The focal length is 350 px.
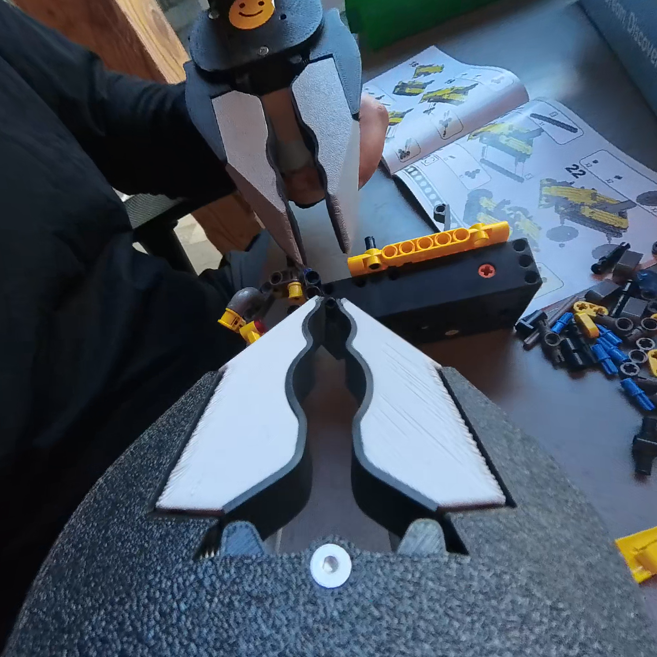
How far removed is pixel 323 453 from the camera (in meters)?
0.201

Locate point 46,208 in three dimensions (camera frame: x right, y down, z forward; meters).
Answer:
(-0.209, -0.088, 0.270)

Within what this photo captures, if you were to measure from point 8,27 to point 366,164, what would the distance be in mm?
333

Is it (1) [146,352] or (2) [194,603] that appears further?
(1) [146,352]

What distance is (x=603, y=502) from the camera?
14.4 centimetres

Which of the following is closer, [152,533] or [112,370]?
[152,533]

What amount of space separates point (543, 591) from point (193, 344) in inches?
12.79

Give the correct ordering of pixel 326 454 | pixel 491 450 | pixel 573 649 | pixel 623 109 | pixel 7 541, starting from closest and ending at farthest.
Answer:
pixel 573 649
pixel 491 450
pixel 326 454
pixel 7 541
pixel 623 109

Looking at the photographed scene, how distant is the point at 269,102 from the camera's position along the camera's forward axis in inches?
8.18

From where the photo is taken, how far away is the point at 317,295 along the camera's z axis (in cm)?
17.4

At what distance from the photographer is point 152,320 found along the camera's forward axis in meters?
0.309

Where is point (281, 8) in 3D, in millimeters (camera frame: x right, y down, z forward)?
(-25, -168, 193)

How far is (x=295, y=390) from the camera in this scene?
97 mm

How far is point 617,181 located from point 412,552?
274mm

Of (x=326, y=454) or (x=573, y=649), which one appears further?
(x=326, y=454)

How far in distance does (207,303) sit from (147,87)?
217mm

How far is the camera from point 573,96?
28.6 centimetres

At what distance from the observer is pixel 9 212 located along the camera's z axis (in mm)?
248

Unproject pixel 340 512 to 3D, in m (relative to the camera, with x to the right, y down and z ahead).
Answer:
(0.006, 0.095, 0.179)

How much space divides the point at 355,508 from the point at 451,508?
0.130 metres

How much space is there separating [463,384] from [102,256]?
12.74 inches

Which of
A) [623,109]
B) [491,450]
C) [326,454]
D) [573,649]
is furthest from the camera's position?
[623,109]

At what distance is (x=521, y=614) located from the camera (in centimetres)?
4.5
